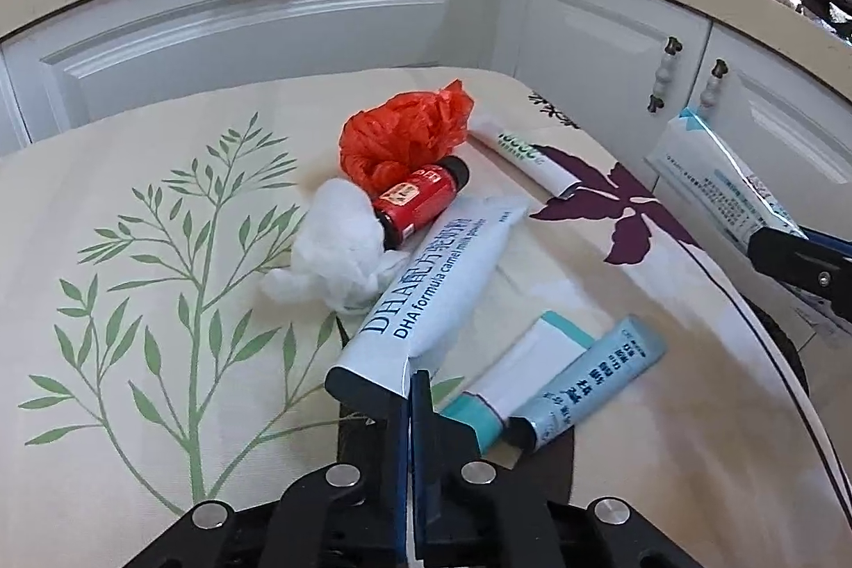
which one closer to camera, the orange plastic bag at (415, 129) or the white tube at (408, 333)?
It's the white tube.
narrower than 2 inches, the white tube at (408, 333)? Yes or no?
yes
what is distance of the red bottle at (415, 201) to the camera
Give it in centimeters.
Estimated at 18.5 centimeters.
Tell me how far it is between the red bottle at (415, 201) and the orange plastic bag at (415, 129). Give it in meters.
~0.042 meters
